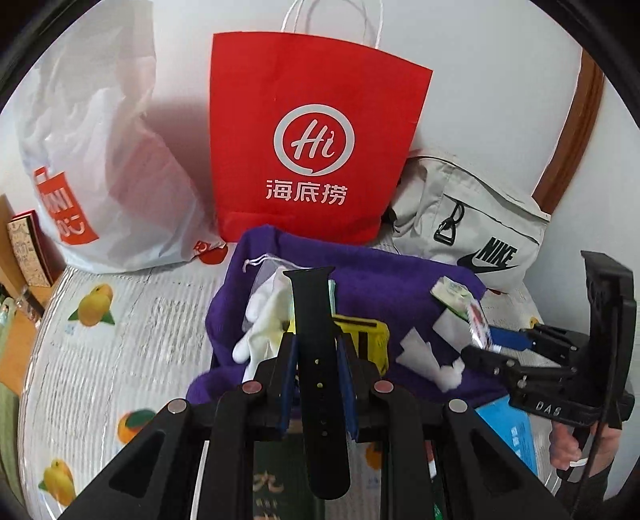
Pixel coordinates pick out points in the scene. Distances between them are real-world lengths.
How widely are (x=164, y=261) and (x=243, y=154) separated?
6.26 inches

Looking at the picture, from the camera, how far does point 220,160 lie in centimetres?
23.7

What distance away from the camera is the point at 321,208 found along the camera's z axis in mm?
299

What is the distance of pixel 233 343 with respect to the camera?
20.9cm

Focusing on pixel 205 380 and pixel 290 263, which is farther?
pixel 290 263

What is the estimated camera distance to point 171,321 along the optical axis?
23.8 centimetres

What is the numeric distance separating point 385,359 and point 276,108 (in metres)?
0.274

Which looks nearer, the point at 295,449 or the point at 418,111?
the point at 295,449

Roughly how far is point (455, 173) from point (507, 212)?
12.2 centimetres

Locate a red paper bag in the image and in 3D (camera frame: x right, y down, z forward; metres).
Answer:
(311, 140), at (-0.004, -0.143, 0.229)

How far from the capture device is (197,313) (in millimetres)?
251

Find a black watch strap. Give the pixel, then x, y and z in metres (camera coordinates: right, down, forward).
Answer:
(315,360), at (0.000, 0.041, 0.117)

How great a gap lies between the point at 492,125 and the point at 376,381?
0.510 metres

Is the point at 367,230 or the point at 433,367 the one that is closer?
the point at 433,367

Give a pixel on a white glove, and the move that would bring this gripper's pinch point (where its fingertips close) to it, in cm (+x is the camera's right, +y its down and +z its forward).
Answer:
[259, 320], offset (-4.7, 0.1, 6.9)

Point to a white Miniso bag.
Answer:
(91, 160)

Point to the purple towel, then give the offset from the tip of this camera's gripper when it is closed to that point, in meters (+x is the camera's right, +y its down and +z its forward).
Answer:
[372, 272], offset (0.076, -0.042, 0.194)

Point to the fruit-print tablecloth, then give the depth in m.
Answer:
[119, 328], 0.213 m

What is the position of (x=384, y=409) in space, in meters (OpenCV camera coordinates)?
(0.022, 0.043, 0.070)

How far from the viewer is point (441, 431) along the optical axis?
62mm

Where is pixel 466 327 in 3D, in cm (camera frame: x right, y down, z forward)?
(17.7, 5.9, 24.6)

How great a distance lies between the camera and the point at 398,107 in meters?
0.203

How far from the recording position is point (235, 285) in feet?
0.820
